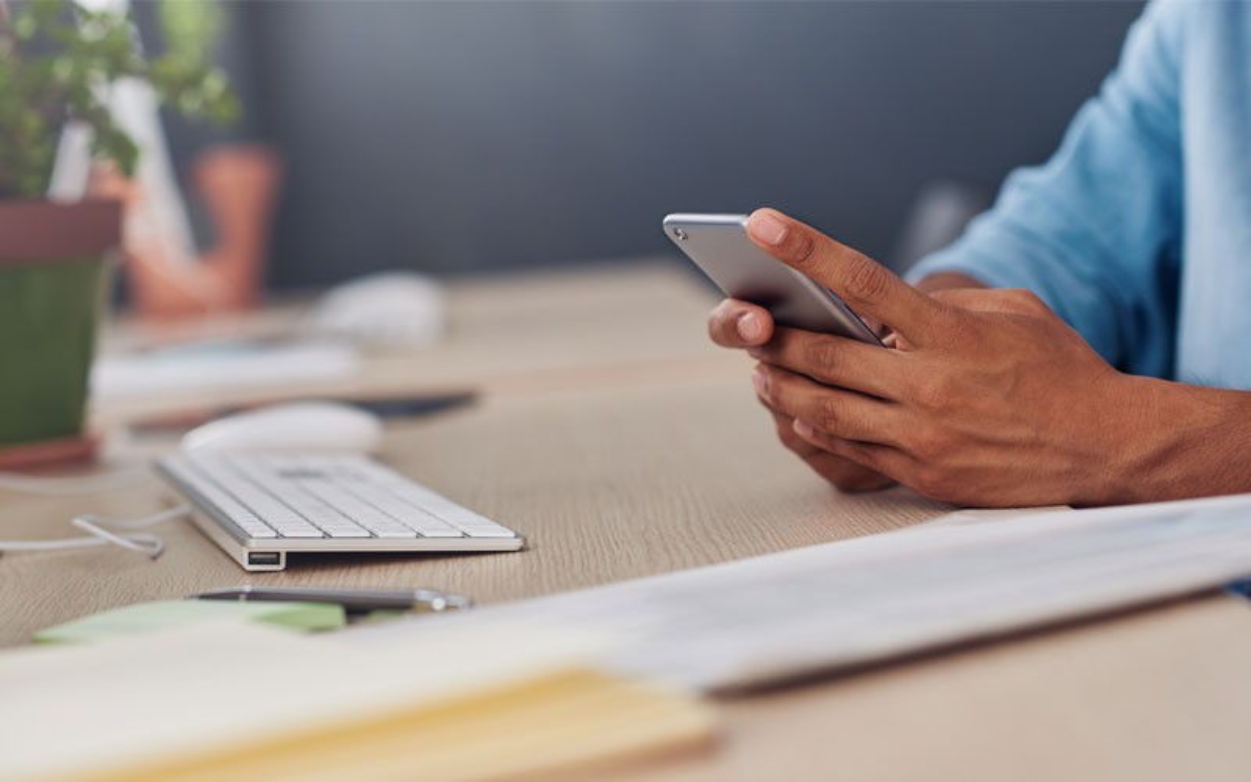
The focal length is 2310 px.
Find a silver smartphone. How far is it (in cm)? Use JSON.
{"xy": [762, 276], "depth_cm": 99.4}
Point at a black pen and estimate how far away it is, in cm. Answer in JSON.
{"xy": [349, 598], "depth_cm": 87.7}
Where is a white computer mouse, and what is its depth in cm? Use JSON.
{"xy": [291, 430], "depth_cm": 129.5}
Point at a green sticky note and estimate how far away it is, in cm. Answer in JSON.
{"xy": [191, 616], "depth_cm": 86.5}
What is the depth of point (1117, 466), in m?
0.99
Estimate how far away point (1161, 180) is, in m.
1.39
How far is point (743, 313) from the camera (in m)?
1.03
